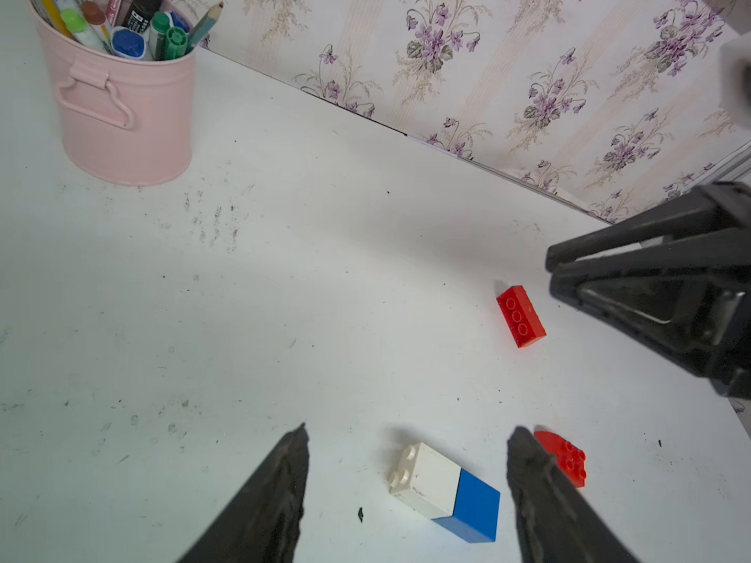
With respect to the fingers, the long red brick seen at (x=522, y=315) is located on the right.
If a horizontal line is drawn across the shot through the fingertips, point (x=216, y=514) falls below it.
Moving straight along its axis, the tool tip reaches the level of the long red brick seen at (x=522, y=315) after 0.28 meters.
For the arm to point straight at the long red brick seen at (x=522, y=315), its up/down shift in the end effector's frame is 0.17 meters down.
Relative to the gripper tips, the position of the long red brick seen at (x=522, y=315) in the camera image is higher.
